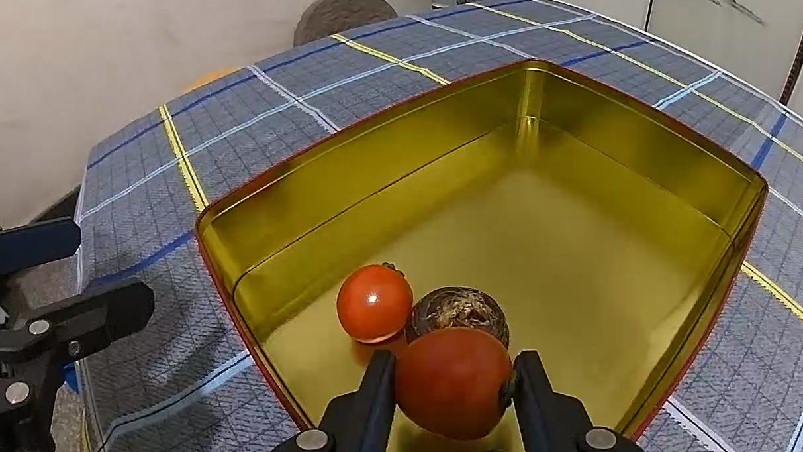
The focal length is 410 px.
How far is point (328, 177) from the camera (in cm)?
19.6
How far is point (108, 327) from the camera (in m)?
0.091
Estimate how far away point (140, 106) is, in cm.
110.6
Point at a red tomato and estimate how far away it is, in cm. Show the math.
Location: (376, 299)
Endpoints: (340, 323), (408, 284)
Size in pixels = √((408 − 340)² + (323 − 284)²) = 78 px
Physical size ≈ 3.1 cm
Depth = focal length × physical size ÷ size in pixels = 410 × 3.1 ÷ 78 = 16.3 cm
